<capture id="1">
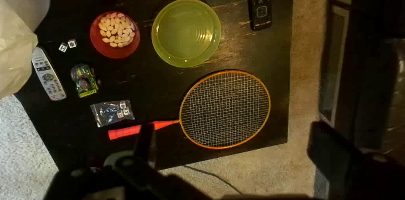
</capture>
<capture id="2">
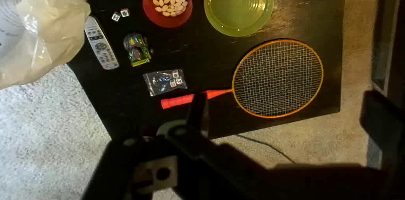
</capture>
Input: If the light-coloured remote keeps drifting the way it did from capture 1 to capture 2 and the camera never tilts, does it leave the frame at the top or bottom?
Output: top
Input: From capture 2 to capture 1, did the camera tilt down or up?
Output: up
